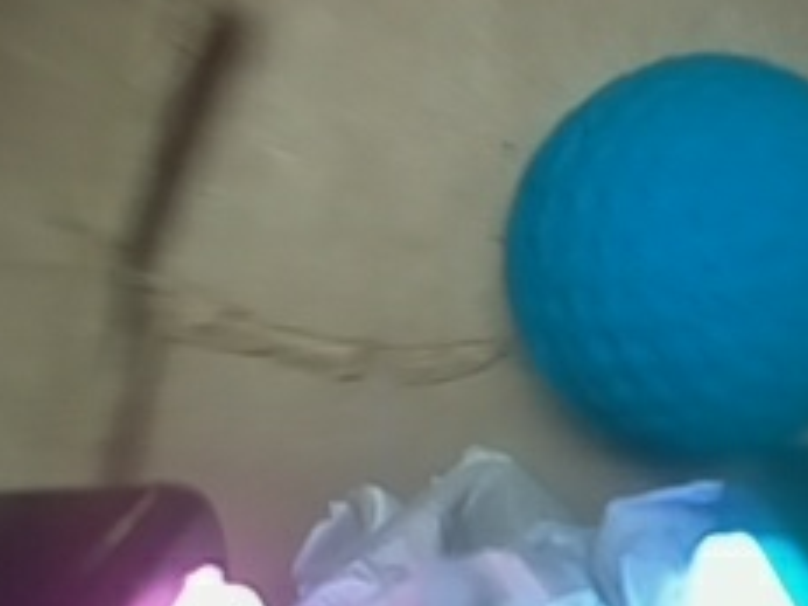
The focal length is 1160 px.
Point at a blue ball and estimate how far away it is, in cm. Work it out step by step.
Location: (708, 222)
Opposite edges: (708, 57), (708, 453)
Apparent size = 453 - 57 = 396 px
Actual size ~ 3.7 cm
Depth = focal length * actual size / apparent size = 1160 * 3.7 / 396 = 10.8 cm
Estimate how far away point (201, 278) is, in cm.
13.3
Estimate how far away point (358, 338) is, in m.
0.13
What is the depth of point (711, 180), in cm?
10.3
